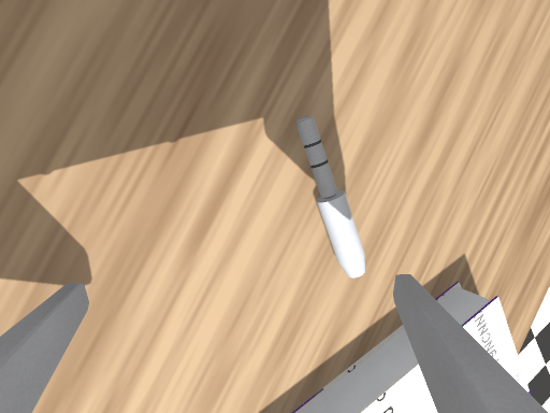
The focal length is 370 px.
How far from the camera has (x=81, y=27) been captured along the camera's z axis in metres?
0.11

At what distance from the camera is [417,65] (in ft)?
0.49

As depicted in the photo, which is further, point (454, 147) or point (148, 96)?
point (454, 147)

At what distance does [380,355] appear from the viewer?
0.513ft

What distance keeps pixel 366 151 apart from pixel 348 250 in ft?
0.13

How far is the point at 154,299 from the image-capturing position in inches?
4.85

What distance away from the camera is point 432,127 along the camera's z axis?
156 mm

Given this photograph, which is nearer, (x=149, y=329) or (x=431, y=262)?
(x=149, y=329)

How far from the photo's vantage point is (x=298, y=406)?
0.15 meters

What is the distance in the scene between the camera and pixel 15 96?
10.2 centimetres

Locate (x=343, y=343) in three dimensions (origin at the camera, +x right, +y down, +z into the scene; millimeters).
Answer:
(28, 57, 154)

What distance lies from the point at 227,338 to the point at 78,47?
0.343ft

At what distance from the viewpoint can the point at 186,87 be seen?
0.389 ft

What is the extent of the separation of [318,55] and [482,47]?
81 millimetres

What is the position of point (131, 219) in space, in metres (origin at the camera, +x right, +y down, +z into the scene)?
(-0.045, 0.004, 0.118)

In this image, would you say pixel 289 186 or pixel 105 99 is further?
pixel 289 186
